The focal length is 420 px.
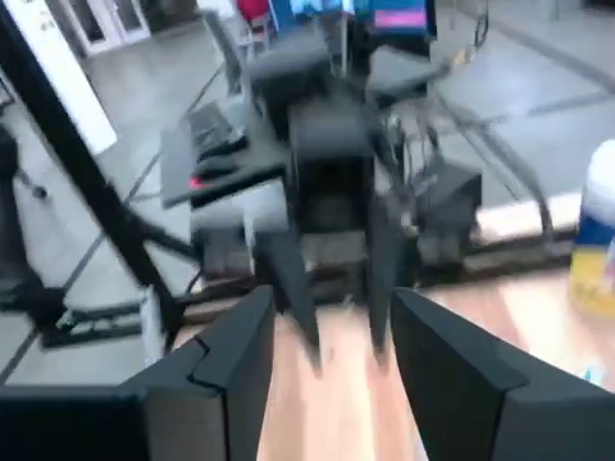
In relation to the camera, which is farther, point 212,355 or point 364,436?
point 364,436

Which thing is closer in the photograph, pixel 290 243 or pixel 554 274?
pixel 290 243

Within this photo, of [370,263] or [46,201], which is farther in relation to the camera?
[46,201]

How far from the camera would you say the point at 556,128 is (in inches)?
107.60

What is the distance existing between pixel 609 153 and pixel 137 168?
3.400 m

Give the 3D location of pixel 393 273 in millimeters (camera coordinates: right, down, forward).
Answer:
(52, 26, 255)

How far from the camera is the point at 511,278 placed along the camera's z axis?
649 mm

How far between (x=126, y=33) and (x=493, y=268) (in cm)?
633.0

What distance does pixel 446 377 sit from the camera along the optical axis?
0.245ft

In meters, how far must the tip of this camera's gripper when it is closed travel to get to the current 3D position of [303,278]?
0.142

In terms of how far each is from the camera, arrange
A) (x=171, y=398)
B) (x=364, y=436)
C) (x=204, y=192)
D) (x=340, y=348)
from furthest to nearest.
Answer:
(x=204, y=192), (x=340, y=348), (x=364, y=436), (x=171, y=398)

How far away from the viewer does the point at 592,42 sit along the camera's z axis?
3.782 m

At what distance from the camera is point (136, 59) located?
5.583m

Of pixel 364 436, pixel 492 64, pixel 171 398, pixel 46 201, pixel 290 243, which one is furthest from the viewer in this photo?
pixel 492 64

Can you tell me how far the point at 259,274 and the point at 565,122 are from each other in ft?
10.249

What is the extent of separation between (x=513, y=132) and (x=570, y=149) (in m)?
0.393

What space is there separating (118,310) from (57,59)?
11.729 ft

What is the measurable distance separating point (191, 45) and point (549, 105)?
4.397 m

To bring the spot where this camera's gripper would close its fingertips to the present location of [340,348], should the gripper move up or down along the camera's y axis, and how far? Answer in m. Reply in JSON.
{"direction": "down", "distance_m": 0.156}

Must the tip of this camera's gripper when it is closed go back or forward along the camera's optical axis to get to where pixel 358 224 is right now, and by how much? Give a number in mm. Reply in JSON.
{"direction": "forward", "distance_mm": 158}

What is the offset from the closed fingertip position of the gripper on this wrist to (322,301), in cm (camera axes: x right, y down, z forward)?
(1.7, 9.8, 57.5)

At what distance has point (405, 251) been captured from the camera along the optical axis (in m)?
0.269

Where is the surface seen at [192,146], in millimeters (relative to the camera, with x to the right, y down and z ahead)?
(-337, -246, 1206)

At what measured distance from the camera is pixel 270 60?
285 mm

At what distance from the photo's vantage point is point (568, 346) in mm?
539

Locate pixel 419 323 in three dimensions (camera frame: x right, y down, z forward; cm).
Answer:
(2.3, 1.9, 8.5)

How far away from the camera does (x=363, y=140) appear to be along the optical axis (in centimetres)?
24.3
